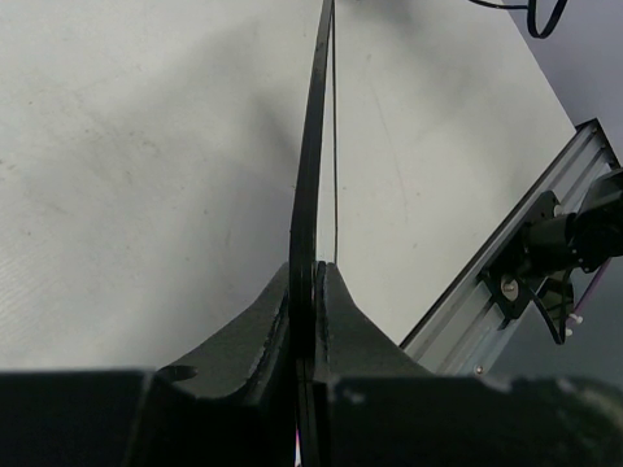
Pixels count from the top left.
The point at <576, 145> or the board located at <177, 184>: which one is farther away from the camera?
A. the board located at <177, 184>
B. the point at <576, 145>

B. the point at <576, 145>

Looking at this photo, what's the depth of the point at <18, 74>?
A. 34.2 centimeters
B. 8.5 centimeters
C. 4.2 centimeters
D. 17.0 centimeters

A. 34.2 centimeters

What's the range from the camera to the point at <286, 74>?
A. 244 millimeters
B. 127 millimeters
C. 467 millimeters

C. 467 millimeters

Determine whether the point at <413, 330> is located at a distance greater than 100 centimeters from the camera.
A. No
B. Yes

A. No

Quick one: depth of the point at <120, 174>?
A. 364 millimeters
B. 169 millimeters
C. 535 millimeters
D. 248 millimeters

A. 364 millimeters

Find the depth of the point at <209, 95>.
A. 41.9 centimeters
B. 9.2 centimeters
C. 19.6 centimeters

A. 41.9 centimeters

